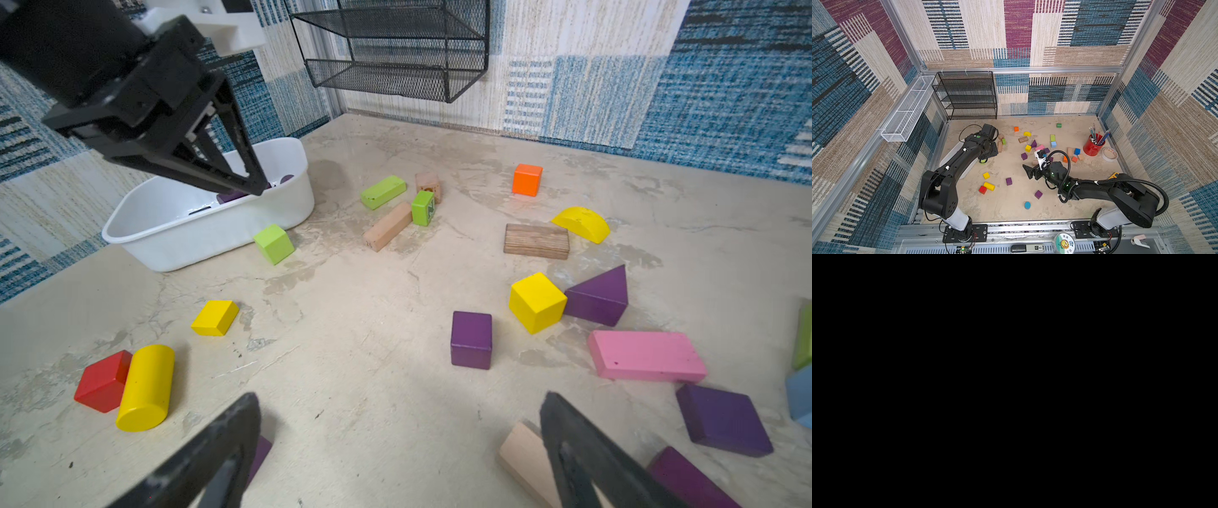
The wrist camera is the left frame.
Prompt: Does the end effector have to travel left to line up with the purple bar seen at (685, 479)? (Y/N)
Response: N

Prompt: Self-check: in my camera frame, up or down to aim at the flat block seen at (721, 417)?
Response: down

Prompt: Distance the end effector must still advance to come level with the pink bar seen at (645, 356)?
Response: 0.086 metres

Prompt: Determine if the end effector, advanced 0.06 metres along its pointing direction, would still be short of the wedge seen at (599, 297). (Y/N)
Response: Y

